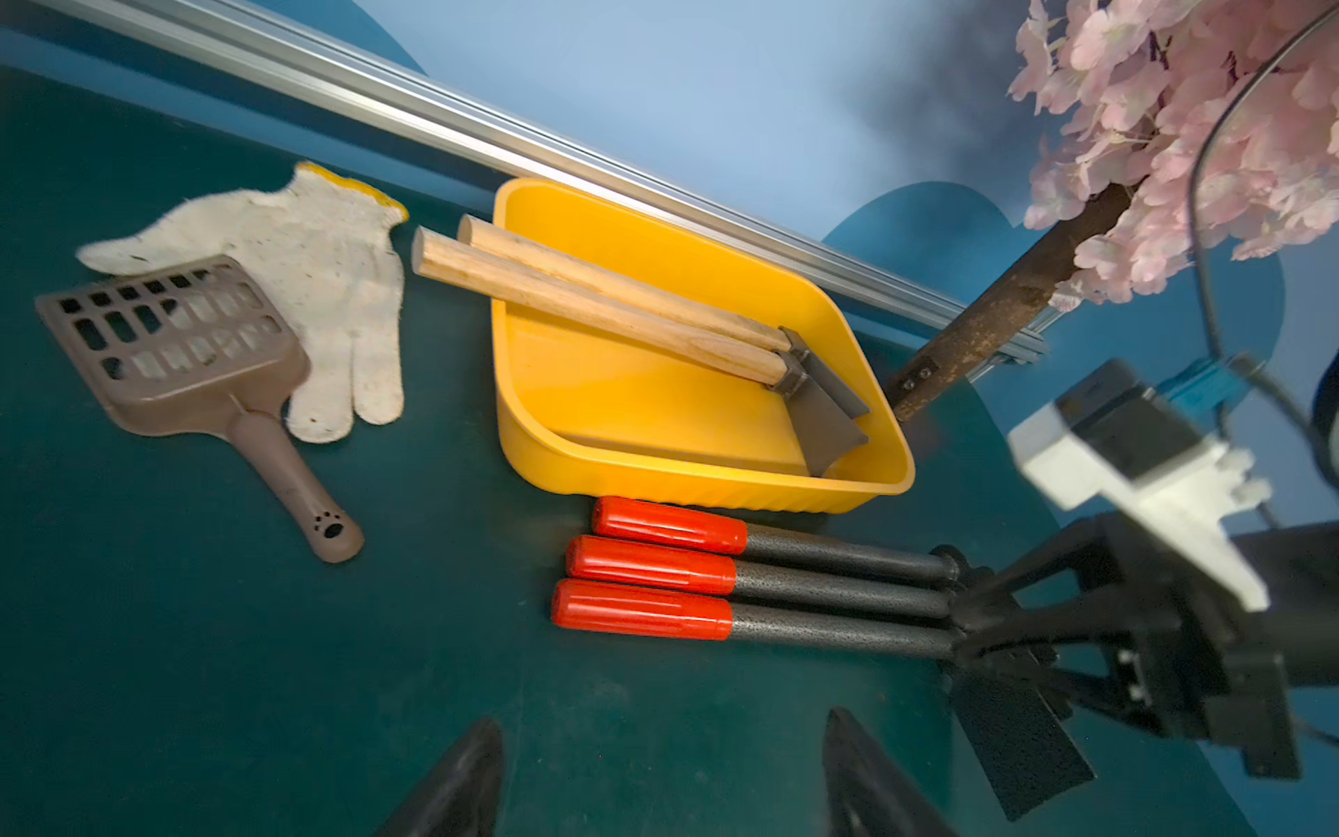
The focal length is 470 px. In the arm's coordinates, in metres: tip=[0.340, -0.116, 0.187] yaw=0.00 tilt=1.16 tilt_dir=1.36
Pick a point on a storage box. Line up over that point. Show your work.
Storage box: pixel (696, 478)
Where the gripper would land: (496, 783)
Offset right in the picture ≈ 0.083 m
Offset up in the picture ≈ 0.151 m
Picture right, in the arm's axes = (cos(yaw), sin(yaw)) = (cos(0.00), sin(0.00)) = (1.000, 0.000)
Picture up, in the arm's axes = (-sin(yaw), cos(yaw)) = (0.000, 1.000)
Move = offset right × picture right + offset up × picture up = 0.083 × (1.000, 0.000) + 0.151 × (0.000, 1.000) = (0.083, 0.151) m
Target = tip + move = (0.340, -0.116) + (0.083, 0.151) = (0.423, 0.035) m
Length of the move = √(0.083² + 0.151²) = 0.172 m
Lined up before the move (within 0.02 m)? 0.172 ≥ 0.02, so no
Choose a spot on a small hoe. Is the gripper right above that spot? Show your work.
Small hoe: pixel (834, 632)
Where the gripper would land: (496, 783)
Offset right in the picture ≈ 0.210 m
Offset up in the picture ≈ 0.088 m
Picture right, in the arm's axes = (cos(yaw), sin(yaw)) = (cos(0.00), sin(0.00)) = (1.000, 0.000)
Picture up, in the arm's axes = (-sin(yaw), cos(yaw)) = (0.000, 1.000)
Move = offset right × picture right + offset up × picture up = 0.210 × (1.000, 0.000) + 0.088 × (0.000, 1.000) = (0.210, 0.088) m
Target = tip + move = (0.340, -0.116) + (0.210, 0.088) = (0.550, -0.028) m
Length of the move = √(0.210² + 0.088²) = 0.228 m
Lined up (within 0.02 m)? 0.228 ≥ 0.02, so no
